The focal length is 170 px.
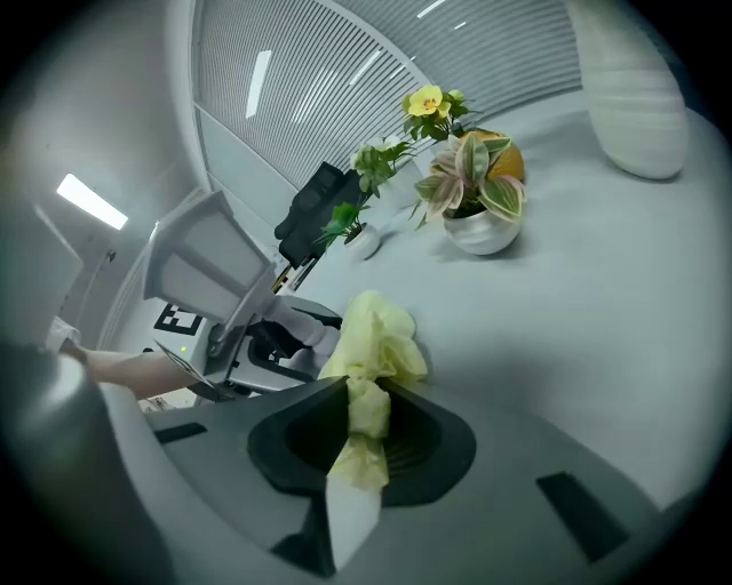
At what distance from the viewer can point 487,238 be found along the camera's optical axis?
0.334 ft

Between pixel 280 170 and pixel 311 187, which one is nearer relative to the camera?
pixel 311 187

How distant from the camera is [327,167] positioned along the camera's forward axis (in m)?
0.771

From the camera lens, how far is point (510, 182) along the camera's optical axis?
0.228ft

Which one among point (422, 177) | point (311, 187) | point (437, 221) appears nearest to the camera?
point (437, 221)

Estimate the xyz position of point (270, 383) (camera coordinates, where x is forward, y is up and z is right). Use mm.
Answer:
(133, -82, -83)

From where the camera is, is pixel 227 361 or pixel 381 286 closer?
pixel 227 361

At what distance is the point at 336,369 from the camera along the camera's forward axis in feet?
0.345

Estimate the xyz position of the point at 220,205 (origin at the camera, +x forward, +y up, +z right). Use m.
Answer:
(0.075, 0.049, -0.081)

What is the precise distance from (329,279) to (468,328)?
30.8 centimetres

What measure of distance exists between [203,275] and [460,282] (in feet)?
0.571

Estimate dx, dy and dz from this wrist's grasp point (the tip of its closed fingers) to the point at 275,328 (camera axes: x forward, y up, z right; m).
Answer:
(0.070, 0.012, -0.091)

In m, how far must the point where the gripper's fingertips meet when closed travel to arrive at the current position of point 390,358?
0.027

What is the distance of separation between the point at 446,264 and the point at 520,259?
0.066 metres

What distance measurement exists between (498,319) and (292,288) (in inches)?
42.04

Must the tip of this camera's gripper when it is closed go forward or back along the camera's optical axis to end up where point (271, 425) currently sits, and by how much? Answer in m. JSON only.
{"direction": "back", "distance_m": 0.060}

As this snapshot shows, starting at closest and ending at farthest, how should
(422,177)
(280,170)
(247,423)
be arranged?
1. (247,423)
2. (422,177)
3. (280,170)

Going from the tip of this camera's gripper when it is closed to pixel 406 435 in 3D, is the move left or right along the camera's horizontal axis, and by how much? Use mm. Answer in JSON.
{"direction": "right", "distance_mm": 29}

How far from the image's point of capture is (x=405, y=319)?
0.451 feet

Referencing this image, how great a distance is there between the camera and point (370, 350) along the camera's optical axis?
4.06 inches

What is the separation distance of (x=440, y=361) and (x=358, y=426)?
0.221ft

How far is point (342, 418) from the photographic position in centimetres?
8.9

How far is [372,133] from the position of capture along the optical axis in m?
0.614

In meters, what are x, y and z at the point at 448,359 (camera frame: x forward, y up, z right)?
(0.104, -0.045, 0.057)

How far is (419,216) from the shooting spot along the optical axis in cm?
25.9

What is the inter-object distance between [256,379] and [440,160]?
23.7 centimetres

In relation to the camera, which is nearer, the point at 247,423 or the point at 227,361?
the point at 247,423
